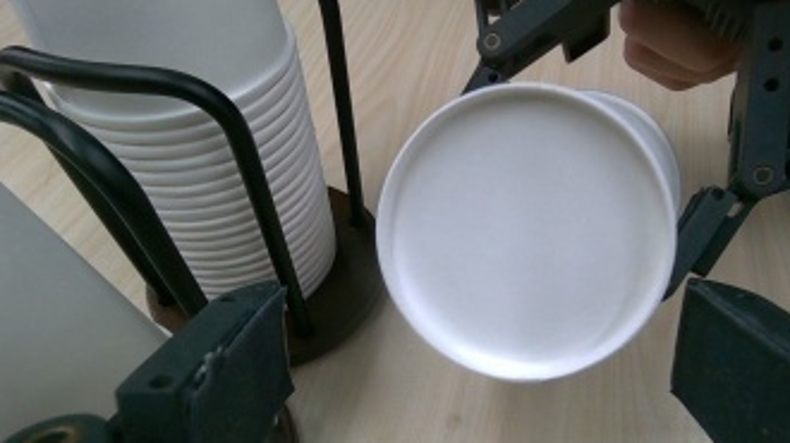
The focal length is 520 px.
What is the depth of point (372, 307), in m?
0.233
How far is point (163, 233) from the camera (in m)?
0.119
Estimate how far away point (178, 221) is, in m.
0.171
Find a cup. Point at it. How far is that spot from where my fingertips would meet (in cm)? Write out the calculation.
Where the fingertips would meet: at (476, 310), depth ≈ 11.4 cm
Cup: at (527, 207), depth ≈ 10.2 cm
Forward = object depth - fingertip depth = 10.2 - 11.4 = -1.2 cm
Right of the fingertips ≈ 0.9 cm
Down from the fingertips ≈ -2.1 cm
Total distance = sqrt(forward^2 + right^2 + down^2) = sqrt((-1.2)^2 + 0.9^2 + (-2.1)^2) = 2.6 cm
